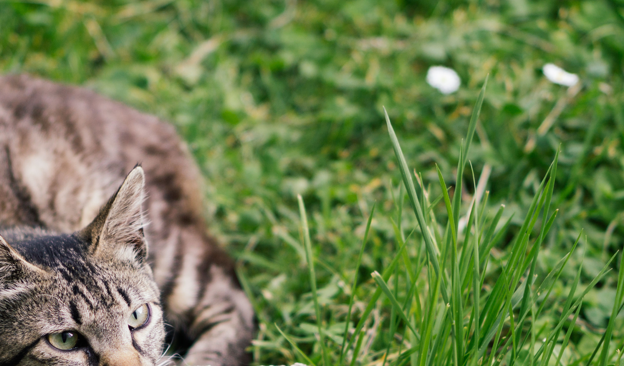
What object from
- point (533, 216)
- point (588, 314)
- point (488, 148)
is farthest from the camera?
point (488, 148)

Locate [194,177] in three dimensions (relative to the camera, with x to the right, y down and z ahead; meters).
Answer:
(-0.53, -0.03, 3.27)

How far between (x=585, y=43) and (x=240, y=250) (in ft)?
7.17

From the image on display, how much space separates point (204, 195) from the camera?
333cm

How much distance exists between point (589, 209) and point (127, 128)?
6.73 feet

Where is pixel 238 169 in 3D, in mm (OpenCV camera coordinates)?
(-355, -65, 3487)

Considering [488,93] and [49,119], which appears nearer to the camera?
[49,119]

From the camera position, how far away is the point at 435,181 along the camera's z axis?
3.37 metres

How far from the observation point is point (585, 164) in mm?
3349

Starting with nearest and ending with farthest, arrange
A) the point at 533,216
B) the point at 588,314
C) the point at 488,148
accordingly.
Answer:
the point at 533,216
the point at 588,314
the point at 488,148

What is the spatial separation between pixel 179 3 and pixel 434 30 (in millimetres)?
1522

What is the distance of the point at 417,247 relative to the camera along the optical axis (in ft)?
9.01

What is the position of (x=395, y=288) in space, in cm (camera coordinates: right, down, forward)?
(26, 33, 224)

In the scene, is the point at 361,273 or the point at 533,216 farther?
the point at 361,273

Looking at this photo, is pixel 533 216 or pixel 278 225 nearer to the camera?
pixel 533 216

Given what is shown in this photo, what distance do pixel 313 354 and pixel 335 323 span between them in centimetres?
15

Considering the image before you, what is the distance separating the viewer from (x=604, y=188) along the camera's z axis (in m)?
3.19

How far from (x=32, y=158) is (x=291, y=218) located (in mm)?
1142

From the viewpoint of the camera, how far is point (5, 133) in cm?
291

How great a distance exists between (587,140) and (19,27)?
9.86 ft

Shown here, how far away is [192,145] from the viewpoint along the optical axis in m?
3.61

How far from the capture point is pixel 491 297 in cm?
195

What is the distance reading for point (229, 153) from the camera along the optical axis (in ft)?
11.7
